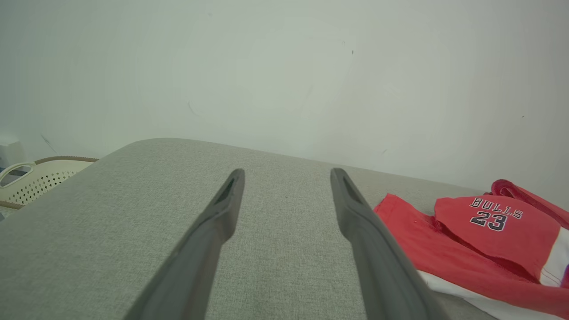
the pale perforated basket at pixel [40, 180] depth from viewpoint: 24 inches
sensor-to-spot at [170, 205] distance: 10 inches
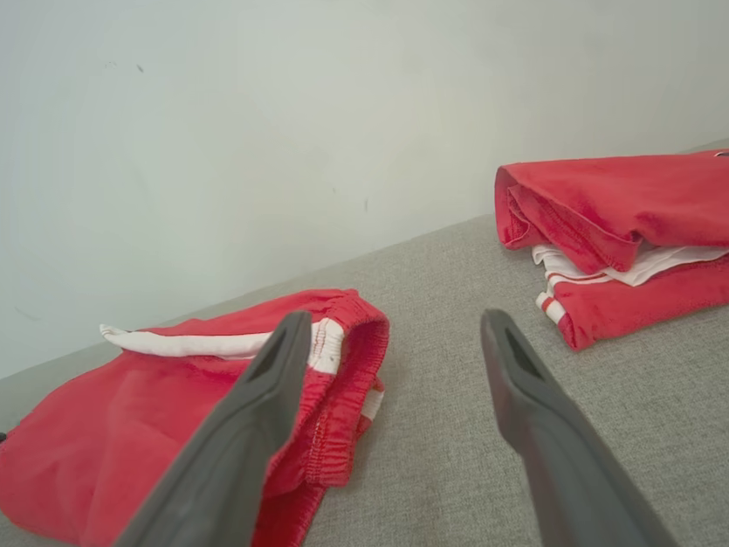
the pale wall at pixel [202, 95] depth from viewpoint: 19 inches
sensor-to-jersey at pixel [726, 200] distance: 8 inches
